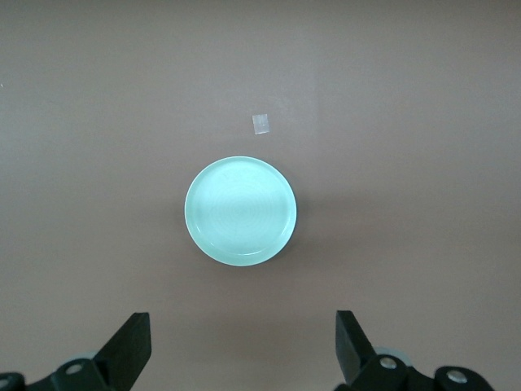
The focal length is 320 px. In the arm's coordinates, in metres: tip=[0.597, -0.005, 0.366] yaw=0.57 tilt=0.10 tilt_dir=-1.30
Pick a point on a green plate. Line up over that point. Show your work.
Green plate: at (239, 205)
Going straight down, the gripper lands at: (263, 194)
Gap right in the image ≈ -0.040 m
Gap up in the image ≈ -0.018 m
Image right, in the arm's axes = (cos(yaw), sin(yaw)) = (cos(0.57), sin(0.57)) = (0.842, 0.540)
Image up, in the arm's axes = (-sin(yaw), cos(yaw)) = (-0.540, 0.842)
Move = gap right * image right + gap up * image up = -0.040 * (0.842, 0.540) + (-0.018) * (-0.540, 0.842) = (-0.024, -0.037) m
Target = tip + move = (0.597, -0.005) + (-0.024, -0.037) = (0.573, -0.042) m
Length of the move = sqrt((-0.024)^2 + (-0.037)^2) = 0.044 m
Lined up to begin with (within 0.02 m)? 0.044 >= 0.02, so no
